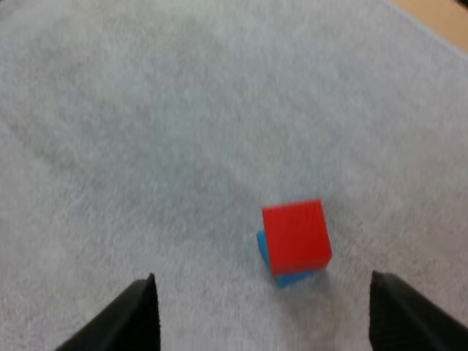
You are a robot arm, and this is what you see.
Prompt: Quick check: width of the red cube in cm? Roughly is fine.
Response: 4 cm

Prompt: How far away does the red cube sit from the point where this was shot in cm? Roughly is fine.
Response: 28 cm

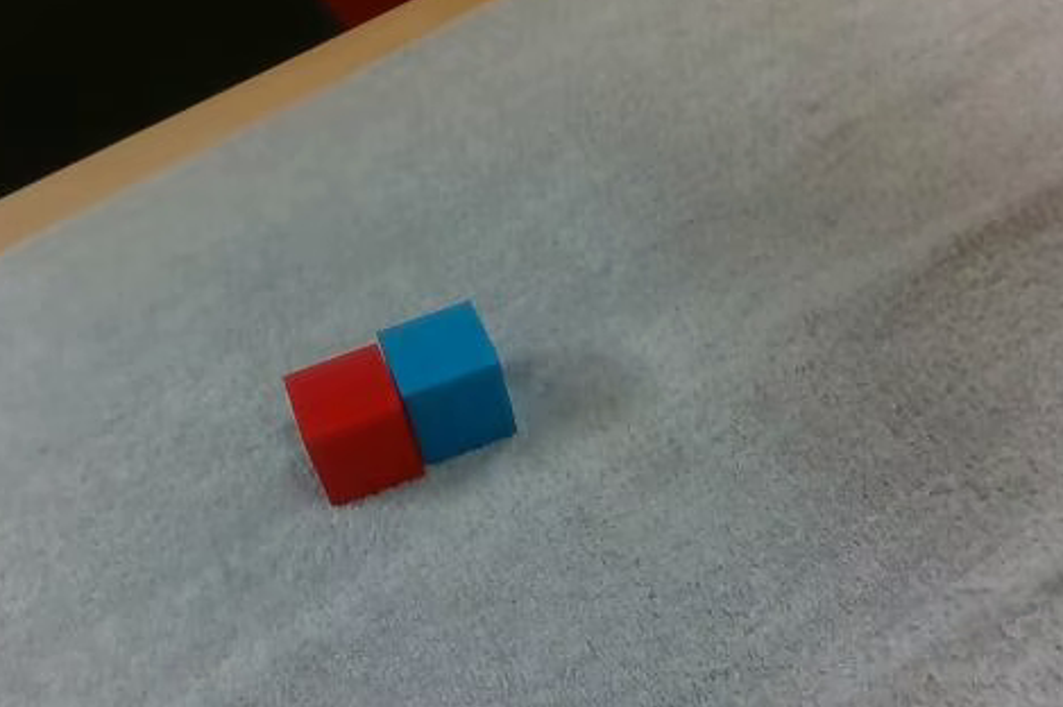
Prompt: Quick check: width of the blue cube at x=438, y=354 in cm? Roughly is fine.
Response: 4 cm

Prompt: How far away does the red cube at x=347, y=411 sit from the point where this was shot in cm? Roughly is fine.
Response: 51 cm

